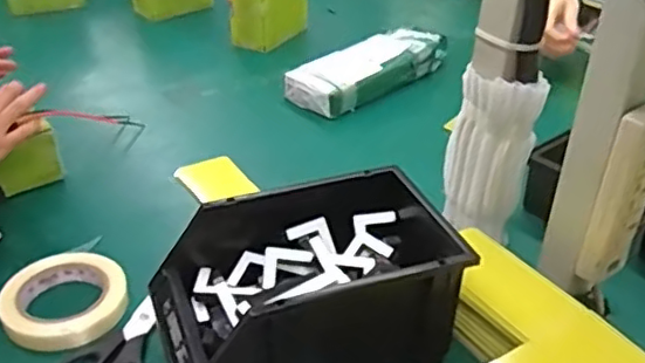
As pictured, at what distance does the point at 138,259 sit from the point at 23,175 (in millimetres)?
180

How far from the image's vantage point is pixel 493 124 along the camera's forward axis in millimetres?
667

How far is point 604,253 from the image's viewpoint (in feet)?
2.032

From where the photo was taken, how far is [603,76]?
0.563 metres

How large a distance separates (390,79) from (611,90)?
0.518m

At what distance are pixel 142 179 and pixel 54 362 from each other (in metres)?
0.325

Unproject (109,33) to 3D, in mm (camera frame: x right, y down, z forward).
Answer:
(-407, -283, 1320)

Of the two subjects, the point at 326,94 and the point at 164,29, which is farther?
the point at 164,29

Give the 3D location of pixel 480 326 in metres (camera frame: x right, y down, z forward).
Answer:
(0.134, 0.123, 0.584)

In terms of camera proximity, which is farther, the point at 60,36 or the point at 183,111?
the point at 60,36

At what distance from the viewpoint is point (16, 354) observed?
605 millimetres

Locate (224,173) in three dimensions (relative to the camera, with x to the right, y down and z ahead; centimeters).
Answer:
(-12.3, -0.9, 86.1)

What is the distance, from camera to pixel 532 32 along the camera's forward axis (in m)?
0.615

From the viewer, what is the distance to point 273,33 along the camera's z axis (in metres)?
1.238

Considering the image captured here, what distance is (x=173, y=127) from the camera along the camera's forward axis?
100.3 centimetres

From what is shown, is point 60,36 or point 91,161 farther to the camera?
point 60,36

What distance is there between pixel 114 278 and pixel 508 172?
0.404 meters

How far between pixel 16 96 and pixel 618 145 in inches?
24.73

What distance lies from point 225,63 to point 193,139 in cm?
24.6

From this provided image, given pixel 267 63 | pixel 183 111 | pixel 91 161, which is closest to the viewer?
pixel 91 161

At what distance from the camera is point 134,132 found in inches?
38.88

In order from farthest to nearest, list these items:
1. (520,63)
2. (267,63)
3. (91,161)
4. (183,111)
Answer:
(267,63) > (183,111) > (91,161) > (520,63)

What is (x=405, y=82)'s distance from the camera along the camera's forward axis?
107.6cm
